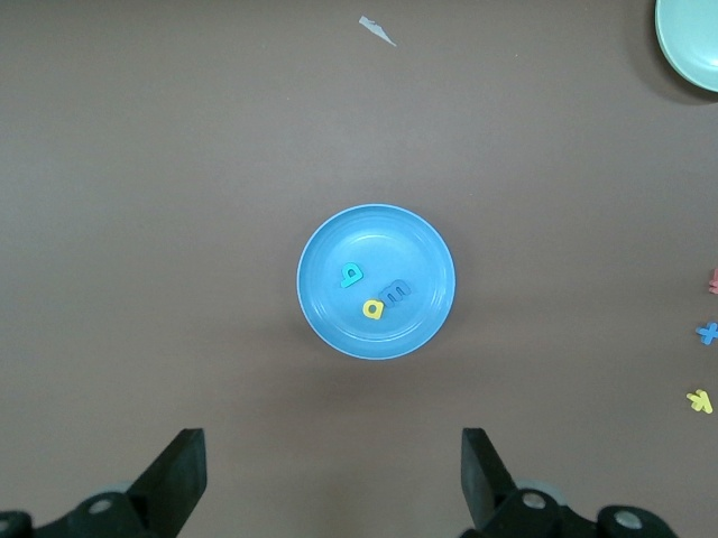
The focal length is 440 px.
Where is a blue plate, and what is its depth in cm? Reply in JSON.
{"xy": [395, 249], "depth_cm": 55.8}
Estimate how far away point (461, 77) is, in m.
0.534
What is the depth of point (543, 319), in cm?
57.1
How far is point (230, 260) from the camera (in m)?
0.569
